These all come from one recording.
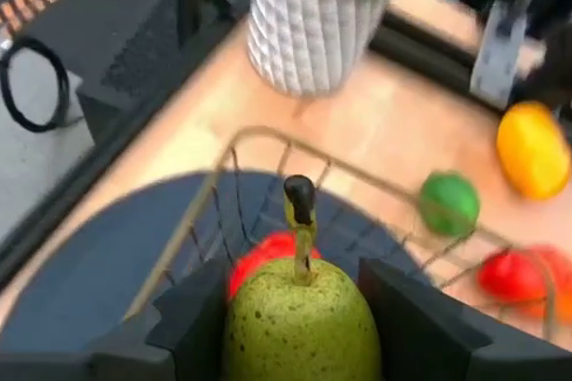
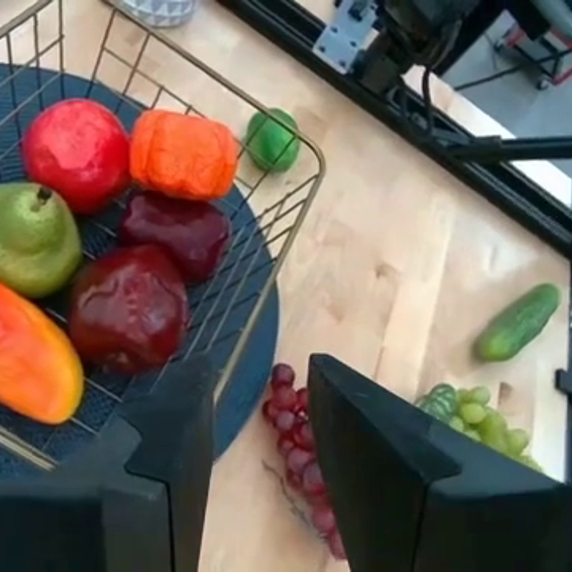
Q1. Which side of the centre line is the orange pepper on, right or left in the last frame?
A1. left

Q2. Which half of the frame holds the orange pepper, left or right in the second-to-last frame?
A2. right

